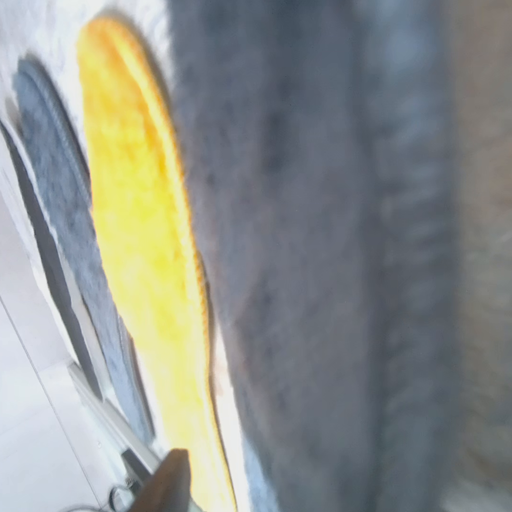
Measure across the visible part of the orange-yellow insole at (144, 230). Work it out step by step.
Real size: about 26.0 cm
Endpoints: (104, 18), (196, 501)
Size in pixels = sqrt((196 - 104)^2 + (501 - 18)^2) = 492 px
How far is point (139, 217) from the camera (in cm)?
11.9
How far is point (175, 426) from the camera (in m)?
0.194
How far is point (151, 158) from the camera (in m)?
0.100
